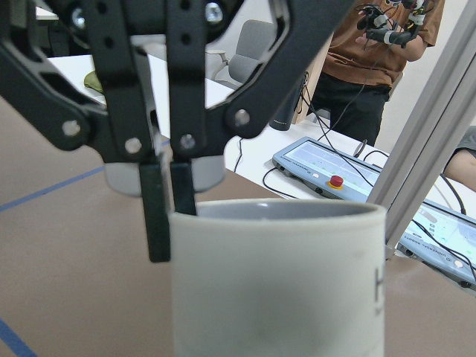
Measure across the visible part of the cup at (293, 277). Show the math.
Actual span ≈ 6.6 cm
Edges: (172, 277), (382, 277)
Span in the image = 382 - 172 = 210 px
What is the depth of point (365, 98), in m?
1.414
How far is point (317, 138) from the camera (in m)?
1.111
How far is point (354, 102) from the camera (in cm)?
142.2
